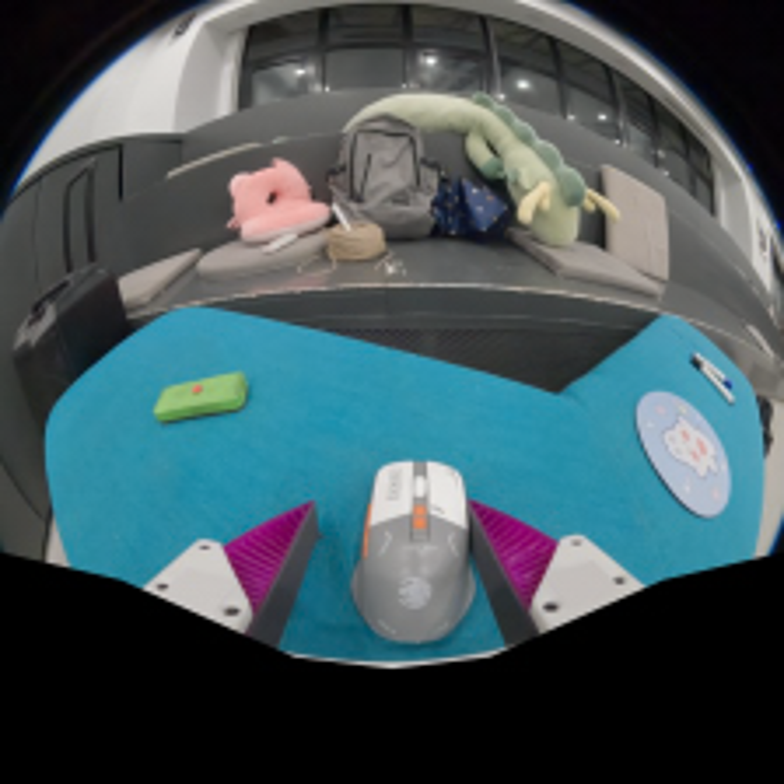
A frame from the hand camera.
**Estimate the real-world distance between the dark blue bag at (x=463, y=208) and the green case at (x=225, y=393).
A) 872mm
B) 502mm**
A

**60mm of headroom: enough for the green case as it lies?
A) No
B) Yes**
B

